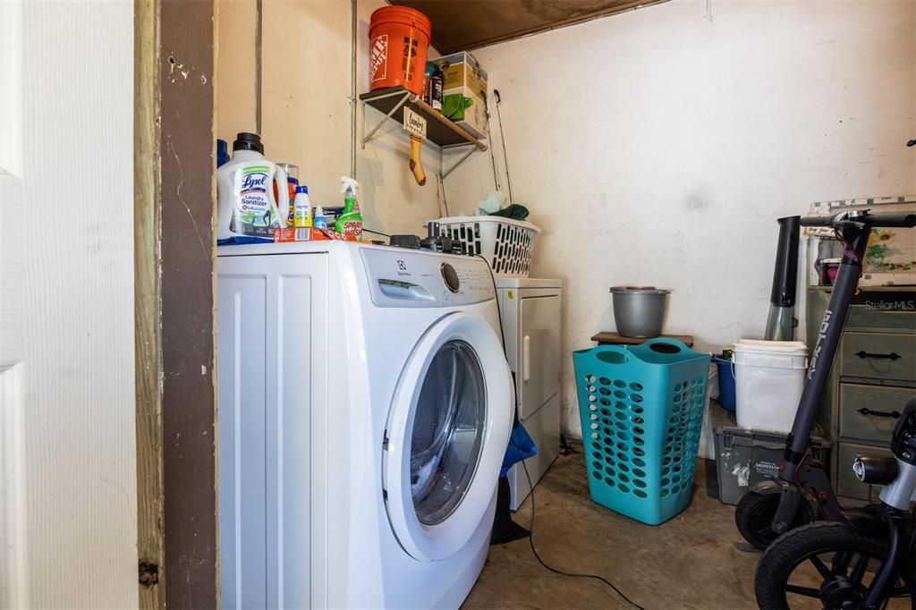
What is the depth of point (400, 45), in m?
1.782
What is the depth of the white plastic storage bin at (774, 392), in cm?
166.2
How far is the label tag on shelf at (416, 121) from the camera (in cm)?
194.5
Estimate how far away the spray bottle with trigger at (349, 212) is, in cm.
127.2
